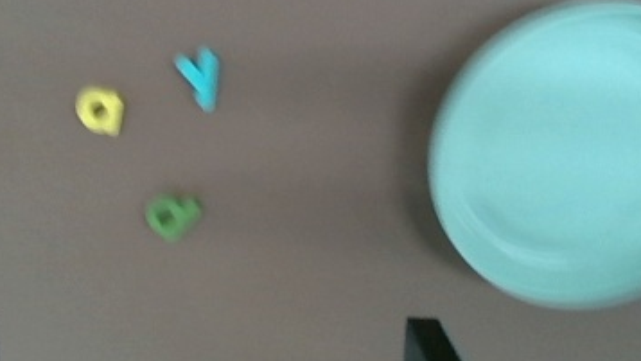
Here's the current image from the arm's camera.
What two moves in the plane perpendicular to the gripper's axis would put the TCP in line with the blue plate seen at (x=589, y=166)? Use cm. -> Right: 23.3 centimeters, then down: 2.9 centimeters
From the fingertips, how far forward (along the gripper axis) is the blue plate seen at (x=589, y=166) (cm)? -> 28.3 centimeters
